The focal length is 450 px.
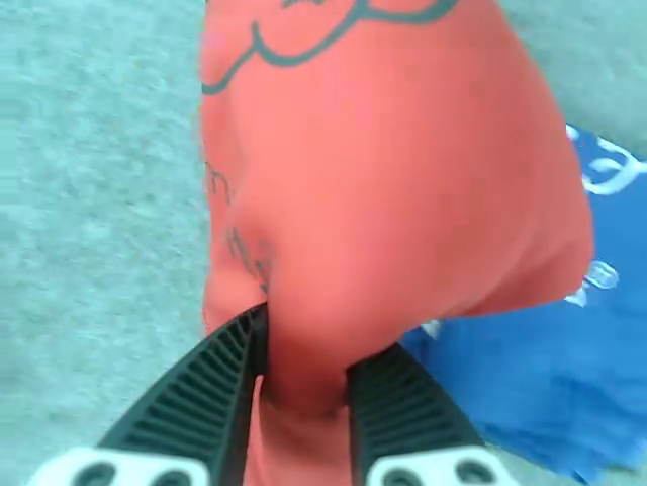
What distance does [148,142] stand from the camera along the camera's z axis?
29.4 cm

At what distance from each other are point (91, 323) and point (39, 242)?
60 millimetres

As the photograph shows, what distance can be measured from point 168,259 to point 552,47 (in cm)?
29.6

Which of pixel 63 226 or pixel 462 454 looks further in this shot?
pixel 63 226

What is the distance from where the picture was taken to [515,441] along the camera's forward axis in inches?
9.48

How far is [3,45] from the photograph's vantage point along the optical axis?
0.29 meters

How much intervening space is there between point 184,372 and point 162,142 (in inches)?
9.11

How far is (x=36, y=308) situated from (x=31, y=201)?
0.07 meters

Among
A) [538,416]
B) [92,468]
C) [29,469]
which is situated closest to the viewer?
[92,468]

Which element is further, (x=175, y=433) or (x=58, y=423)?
(x=58, y=423)

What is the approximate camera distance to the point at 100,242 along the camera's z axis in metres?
0.29

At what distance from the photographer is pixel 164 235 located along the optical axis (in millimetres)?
292

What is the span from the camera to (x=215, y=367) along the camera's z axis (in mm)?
101

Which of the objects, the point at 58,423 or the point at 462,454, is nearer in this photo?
the point at 462,454

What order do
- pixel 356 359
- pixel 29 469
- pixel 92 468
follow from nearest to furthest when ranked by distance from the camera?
pixel 92 468
pixel 356 359
pixel 29 469

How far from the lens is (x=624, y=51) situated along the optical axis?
1.048 feet

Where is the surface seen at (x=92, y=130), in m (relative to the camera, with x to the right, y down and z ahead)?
(-0.154, -0.072, 0.292)

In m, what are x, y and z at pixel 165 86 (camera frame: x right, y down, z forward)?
(-0.109, -0.102, 0.297)

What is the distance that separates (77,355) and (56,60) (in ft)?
0.62

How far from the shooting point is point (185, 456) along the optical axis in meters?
0.08

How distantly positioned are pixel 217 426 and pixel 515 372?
19.7 centimetres

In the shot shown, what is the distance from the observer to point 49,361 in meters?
0.28

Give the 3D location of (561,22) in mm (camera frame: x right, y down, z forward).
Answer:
(158, -153, 317)
